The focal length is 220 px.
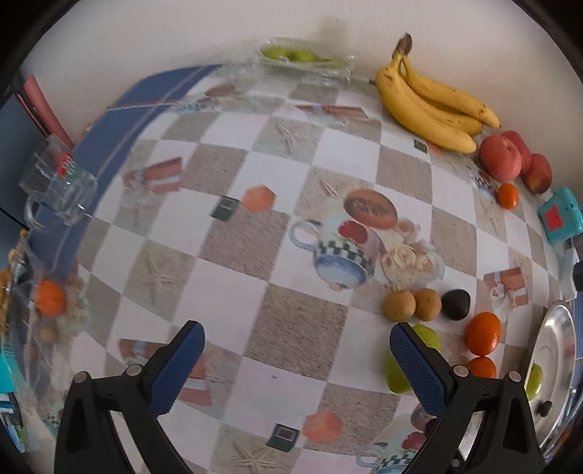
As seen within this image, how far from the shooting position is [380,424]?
0.440 ft

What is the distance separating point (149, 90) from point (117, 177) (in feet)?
0.88

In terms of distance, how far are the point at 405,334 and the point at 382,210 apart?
134mm

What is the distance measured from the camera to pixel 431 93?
208mm

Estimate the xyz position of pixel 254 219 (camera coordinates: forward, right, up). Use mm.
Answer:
(190, -35, 32)

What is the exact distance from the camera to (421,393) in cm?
6.8

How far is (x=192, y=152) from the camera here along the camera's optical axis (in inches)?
8.45

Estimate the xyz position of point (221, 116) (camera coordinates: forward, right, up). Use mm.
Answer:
(233, -93, 178)

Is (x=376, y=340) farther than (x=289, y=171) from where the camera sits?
No

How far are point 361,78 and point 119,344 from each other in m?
0.50

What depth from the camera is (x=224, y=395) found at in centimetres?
14.2

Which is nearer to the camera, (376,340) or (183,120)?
(376,340)

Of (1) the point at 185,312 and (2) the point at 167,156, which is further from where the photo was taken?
(2) the point at 167,156

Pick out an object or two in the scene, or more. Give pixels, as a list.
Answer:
- glass mug (58, 186)

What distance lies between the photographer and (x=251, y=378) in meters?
0.15

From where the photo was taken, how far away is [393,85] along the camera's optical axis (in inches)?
8.05

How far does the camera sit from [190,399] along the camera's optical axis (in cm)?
13.9

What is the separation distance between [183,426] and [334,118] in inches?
14.10
